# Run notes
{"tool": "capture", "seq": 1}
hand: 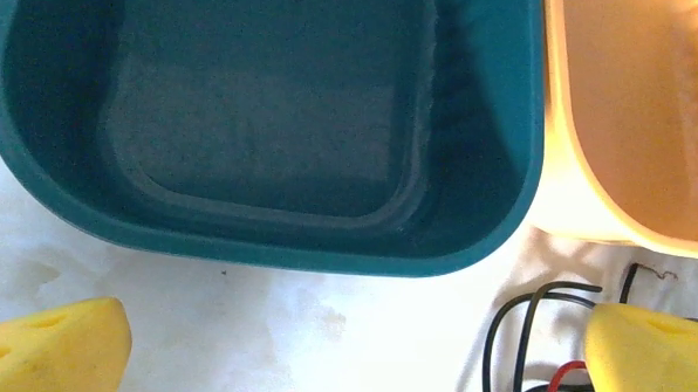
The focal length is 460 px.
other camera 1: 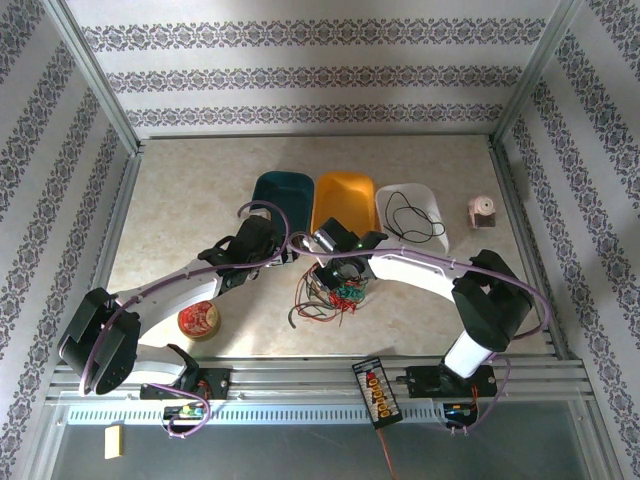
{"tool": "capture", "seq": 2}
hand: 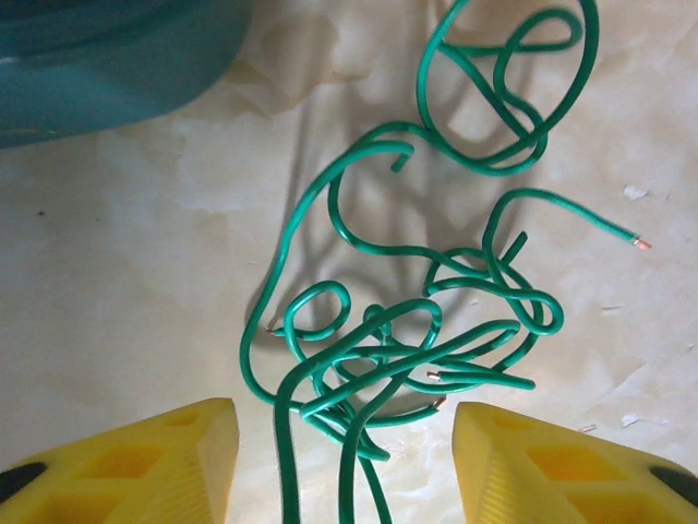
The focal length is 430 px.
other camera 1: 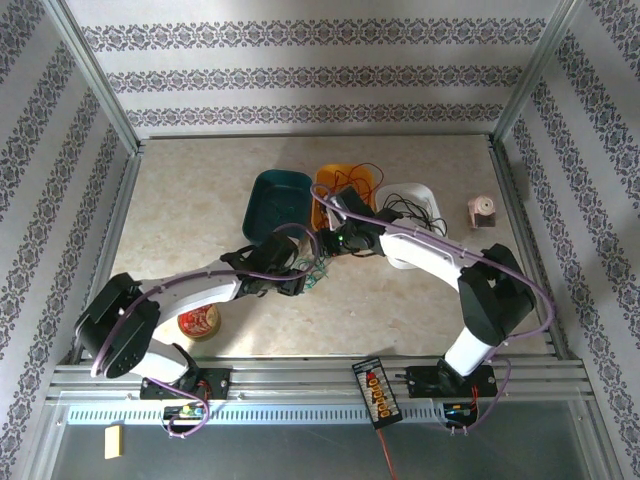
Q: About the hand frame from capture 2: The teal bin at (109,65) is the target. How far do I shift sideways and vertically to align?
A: left: 1.7 inches; up: 2.8 inches
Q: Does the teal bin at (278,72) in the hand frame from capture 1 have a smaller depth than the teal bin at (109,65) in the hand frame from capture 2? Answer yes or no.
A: no
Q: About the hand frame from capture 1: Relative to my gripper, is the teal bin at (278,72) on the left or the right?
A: left
